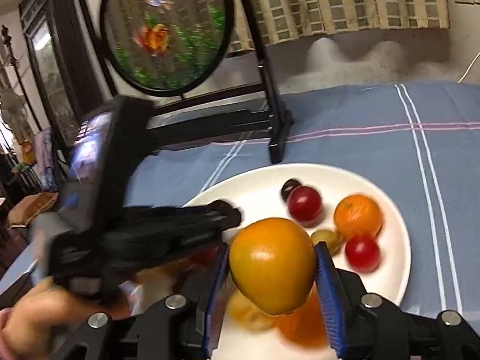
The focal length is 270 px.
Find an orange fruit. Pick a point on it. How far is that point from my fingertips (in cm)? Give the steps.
Where the fingertips would meet: at (277, 256), depth ≈ 12.9 cm
Orange fruit: at (358, 214), depth ≈ 22.7 cm
Forward = object depth − fingertip depth = 22.7 − 12.9 = 9.8 cm
Right of the fingertips ≈ 7.1 cm
Down from the fingertips ≈ -0.8 cm
Distance = √(forward² + right² + down²) = √(9.8² + 7.1² + (-0.8)²) = 12.1 cm
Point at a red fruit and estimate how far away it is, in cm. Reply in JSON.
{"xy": [362, 252], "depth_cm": 20.4}
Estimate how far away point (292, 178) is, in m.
0.307
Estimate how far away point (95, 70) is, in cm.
129.4
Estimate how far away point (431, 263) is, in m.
0.198
